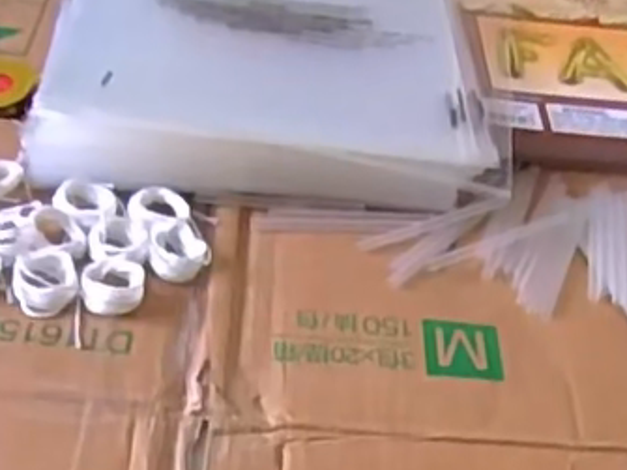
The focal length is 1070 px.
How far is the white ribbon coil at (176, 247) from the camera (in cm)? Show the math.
Edge pixels: (179, 219), (179, 283)
Actual size ≈ 2.9 cm
Size in the image = 283 - 219 = 64 px
Distance from the camera = focal length * actual size / size in the image = 1070 * 2.9 / 64 = 48.5 cm
